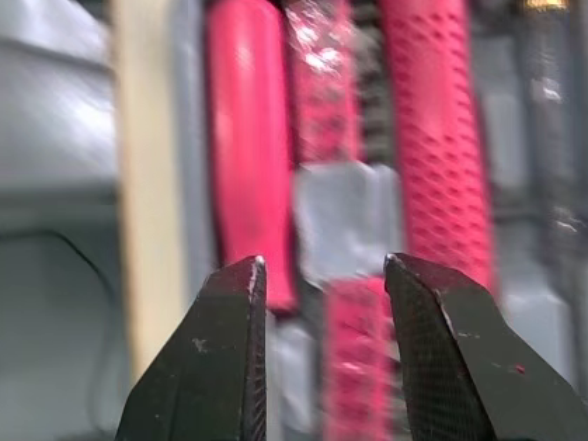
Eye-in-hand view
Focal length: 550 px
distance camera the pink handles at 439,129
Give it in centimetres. 14.5
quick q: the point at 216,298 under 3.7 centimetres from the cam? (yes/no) No.
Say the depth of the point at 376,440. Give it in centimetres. 14.4
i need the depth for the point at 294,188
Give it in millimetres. 153
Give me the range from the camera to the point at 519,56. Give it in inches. 5.9
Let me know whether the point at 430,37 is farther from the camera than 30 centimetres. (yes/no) No.
